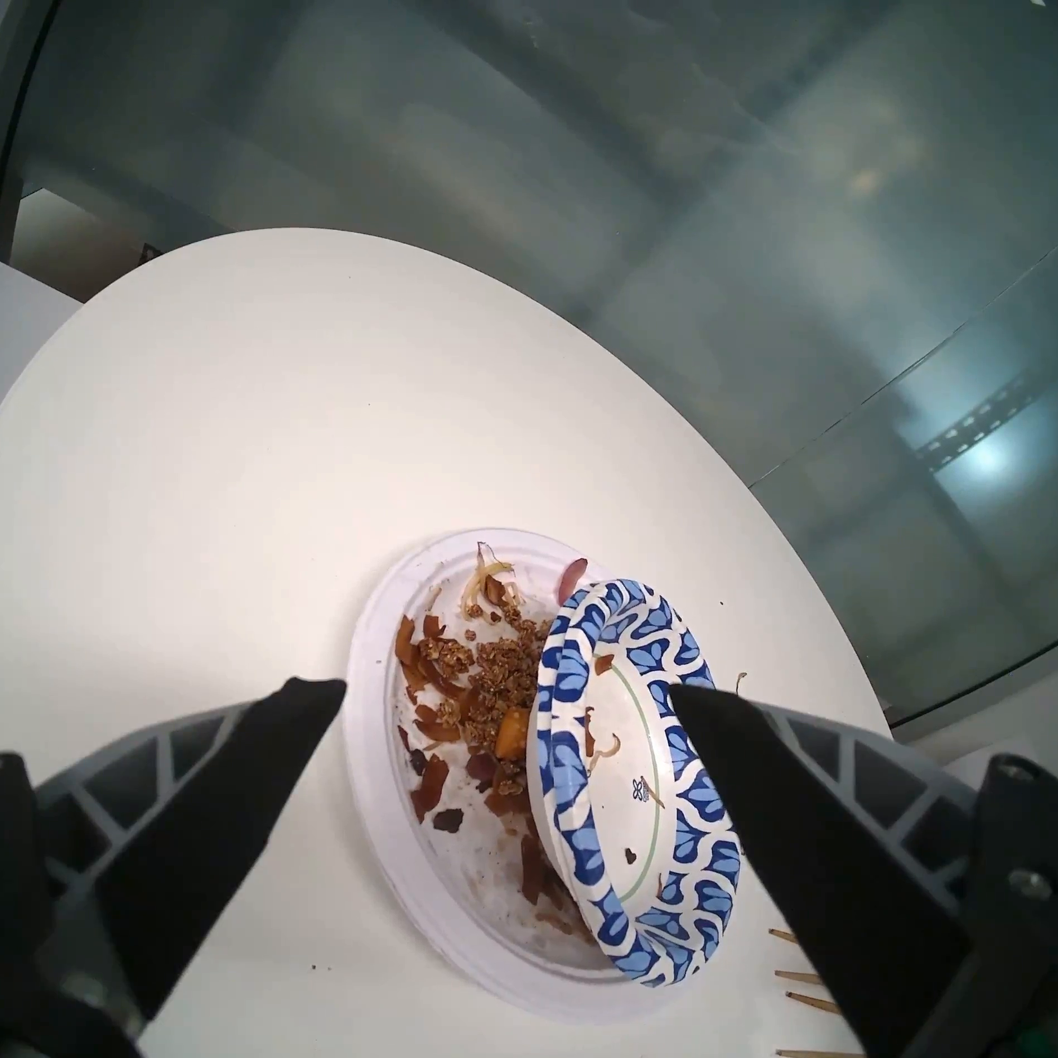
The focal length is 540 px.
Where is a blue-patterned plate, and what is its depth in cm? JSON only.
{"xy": [634, 827], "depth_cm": 28.2}
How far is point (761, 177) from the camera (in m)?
0.669
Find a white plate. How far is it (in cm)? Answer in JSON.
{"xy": [455, 882], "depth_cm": 21.1}
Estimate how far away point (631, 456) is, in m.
0.588
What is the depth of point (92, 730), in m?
0.166
